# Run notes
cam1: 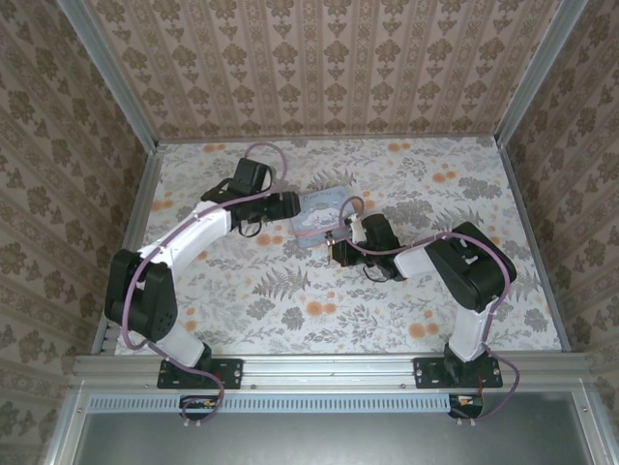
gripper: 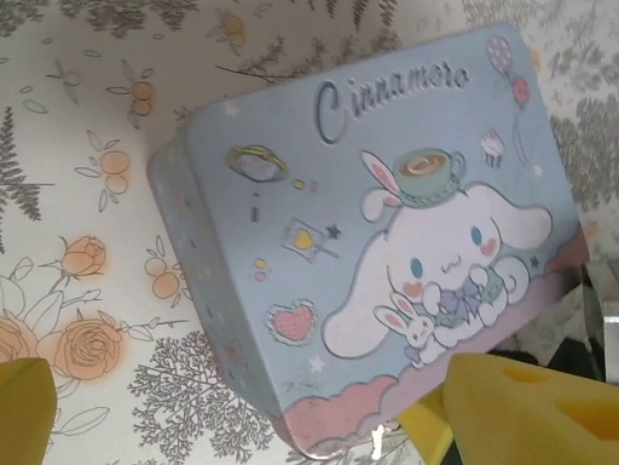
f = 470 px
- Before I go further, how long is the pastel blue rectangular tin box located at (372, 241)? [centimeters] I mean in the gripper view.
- 18.3cm
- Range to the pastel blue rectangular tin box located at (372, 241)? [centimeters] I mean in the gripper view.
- 17.4cm
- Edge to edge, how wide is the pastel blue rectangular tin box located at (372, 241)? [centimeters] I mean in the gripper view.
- 12.7cm
